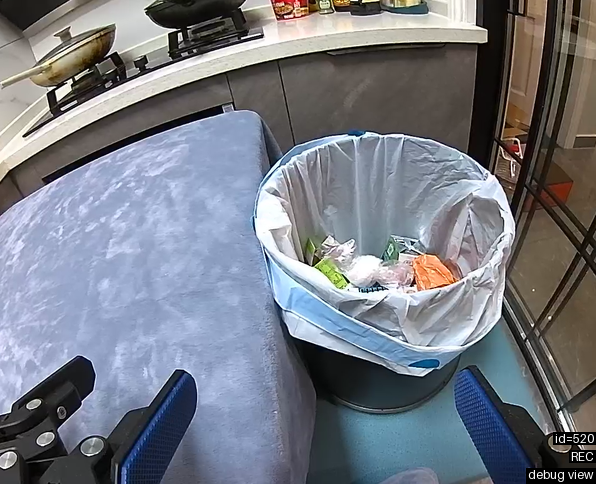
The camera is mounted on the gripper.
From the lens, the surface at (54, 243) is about 396 millimeters away.
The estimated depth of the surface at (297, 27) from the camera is 790 millimeters.
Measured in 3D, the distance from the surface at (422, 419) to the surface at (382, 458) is 78 millimeters.
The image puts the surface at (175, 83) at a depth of 687 millimeters.
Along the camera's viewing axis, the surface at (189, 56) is 737 millimeters out.
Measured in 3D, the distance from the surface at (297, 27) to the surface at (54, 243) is 760 millimeters.
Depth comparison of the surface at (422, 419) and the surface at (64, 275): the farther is the surface at (422, 419).
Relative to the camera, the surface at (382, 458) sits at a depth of 376 millimeters.
